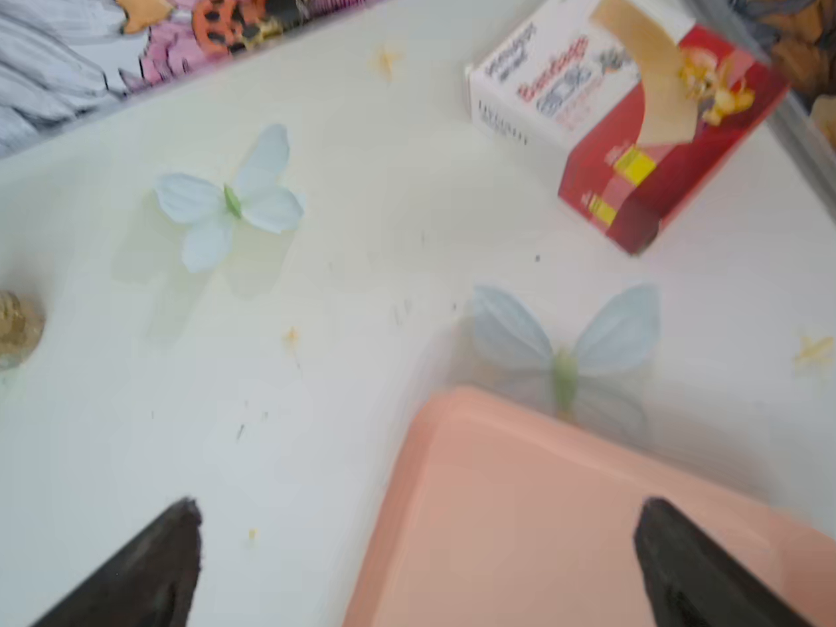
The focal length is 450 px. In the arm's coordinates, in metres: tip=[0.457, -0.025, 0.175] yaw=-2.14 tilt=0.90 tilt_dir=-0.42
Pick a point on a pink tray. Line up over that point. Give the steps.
Pink tray: at (550, 538)
Going straight down, the gripper lands at: (474, 494)
Error right in the picture ≈ 0.037 m
Error up in the picture ≈ -0.018 m
Picture right, in the arm's axes = (cos(yaw), sin(yaw)) = (cos(-2.14), sin(-2.14)) = (-0.539, -0.842)
Picture up, in the arm's axes = (-sin(yaw), cos(yaw)) = (0.842, -0.539)
Move = error right × picture right + error up × picture up = 0.037 × (-0.539, -0.842) + (-0.018) × (0.842, -0.539) = (-0.035, -0.021) m
New position = tip + move = (0.457, -0.025) + (-0.035, -0.021) = (0.422, -0.046) m
Length of the move = √((-0.035)² + (-0.021)²) = 0.041 m
Lined up before the move (within 0.02 m)? 0.041 ≥ 0.02, so no
